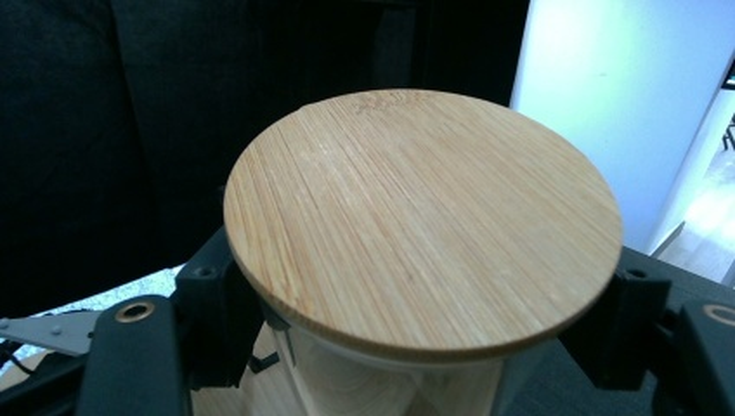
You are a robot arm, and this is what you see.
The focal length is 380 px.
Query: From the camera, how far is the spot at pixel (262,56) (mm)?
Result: 1183 mm
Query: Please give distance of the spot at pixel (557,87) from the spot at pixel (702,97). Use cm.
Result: 48.5 cm
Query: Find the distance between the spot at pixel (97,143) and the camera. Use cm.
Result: 99.5 cm
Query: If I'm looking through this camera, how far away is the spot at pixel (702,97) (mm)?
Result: 1297 mm
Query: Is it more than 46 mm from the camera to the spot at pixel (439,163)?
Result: yes
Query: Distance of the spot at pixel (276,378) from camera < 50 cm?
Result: yes
